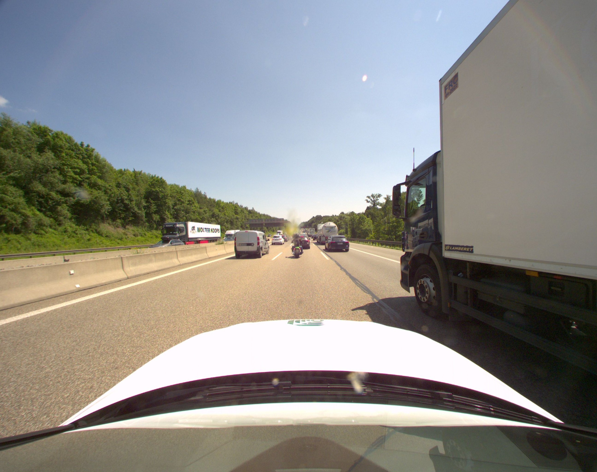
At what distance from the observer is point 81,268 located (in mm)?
6680

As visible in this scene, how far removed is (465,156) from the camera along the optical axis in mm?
2974

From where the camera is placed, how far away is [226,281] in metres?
7.53

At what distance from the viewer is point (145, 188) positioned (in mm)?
52007

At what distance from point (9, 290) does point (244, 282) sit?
519cm

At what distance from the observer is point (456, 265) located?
10.9 feet

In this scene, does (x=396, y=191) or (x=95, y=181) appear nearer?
(x=396, y=191)

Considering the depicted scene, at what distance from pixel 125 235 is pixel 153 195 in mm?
13784

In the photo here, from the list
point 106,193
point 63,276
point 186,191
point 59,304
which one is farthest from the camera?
point 186,191

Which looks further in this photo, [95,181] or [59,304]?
[95,181]

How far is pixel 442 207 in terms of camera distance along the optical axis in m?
3.71

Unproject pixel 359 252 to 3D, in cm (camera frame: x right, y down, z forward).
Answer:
(469, 149, 1854)

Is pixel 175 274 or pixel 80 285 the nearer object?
pixel 80 285

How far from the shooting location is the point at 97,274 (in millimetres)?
7168

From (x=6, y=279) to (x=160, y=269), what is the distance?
5.08 m

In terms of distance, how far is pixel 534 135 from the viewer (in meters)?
2.10

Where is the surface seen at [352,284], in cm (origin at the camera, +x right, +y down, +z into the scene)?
(158, 153, 701)

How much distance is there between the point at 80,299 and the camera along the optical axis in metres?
5.57

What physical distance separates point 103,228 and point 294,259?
42100 mm

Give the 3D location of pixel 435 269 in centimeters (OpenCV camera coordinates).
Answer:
(231, 61, 389)

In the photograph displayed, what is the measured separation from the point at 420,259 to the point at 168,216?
6546cm

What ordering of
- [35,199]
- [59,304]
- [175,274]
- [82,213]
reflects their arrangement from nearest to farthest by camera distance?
1. [59,304]
2. [175,274]
3. [35,199]
4. [82,213]

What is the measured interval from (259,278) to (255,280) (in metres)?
0.32
